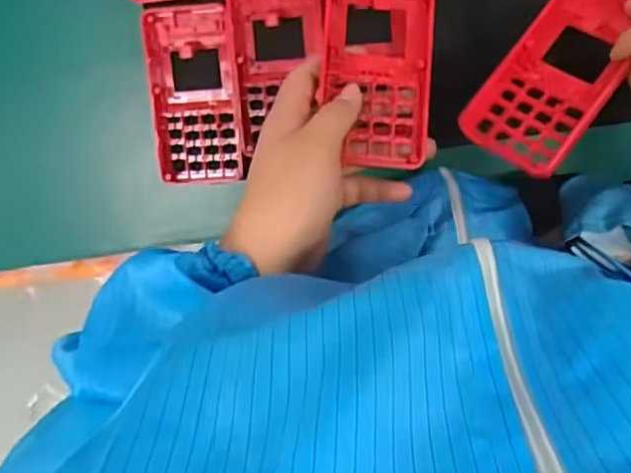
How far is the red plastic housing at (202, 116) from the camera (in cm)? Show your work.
Opposite edges: (183, 5), (205, 182)
Real size ≈ 12.8 cm
Size in the image = √((205 − 183)² + (182 − 5)²) = 178 px
Focal length ≈ 610 px
Distance = focal length × real size / size in the image = 610 × 12.8 / 178 = 43.9 cm
